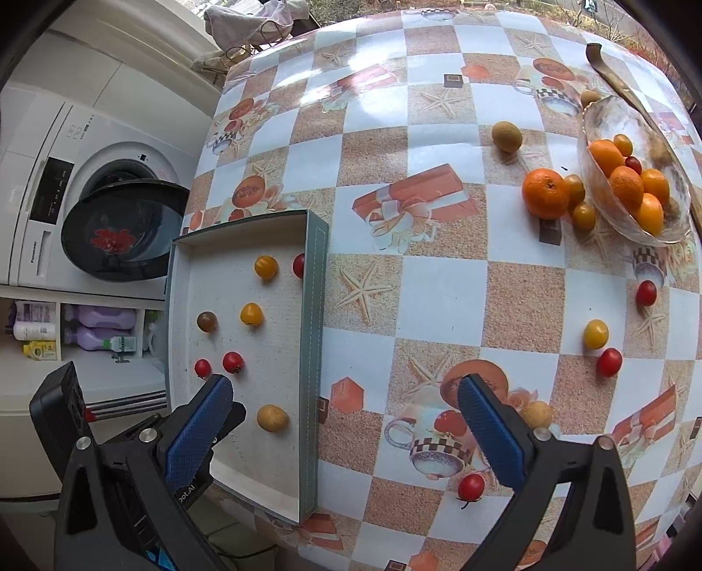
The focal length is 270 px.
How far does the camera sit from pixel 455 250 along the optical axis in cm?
18.9

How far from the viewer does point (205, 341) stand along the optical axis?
289 millimetres

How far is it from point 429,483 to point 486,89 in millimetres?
367

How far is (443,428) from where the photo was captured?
182mm

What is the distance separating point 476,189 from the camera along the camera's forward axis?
0.183 m

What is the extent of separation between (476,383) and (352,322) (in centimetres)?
13.4

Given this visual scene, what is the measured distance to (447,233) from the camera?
0.192 metres

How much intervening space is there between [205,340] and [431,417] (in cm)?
25.7

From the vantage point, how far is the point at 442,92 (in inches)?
7.68

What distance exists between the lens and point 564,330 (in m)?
0.150

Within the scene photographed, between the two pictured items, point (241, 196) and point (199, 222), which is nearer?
point (241, 196)

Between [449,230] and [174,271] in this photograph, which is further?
[174,271]

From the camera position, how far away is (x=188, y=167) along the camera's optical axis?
0.852m

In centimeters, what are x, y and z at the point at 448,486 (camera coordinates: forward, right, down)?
(17.4, 8.7, 15.5)

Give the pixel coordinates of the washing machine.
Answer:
(66, 211)

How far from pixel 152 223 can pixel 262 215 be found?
880mm

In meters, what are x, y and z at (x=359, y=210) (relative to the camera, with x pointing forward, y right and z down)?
(0.224, 0.013, -0.077)

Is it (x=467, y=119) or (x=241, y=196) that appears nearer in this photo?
(x=467, y=119)
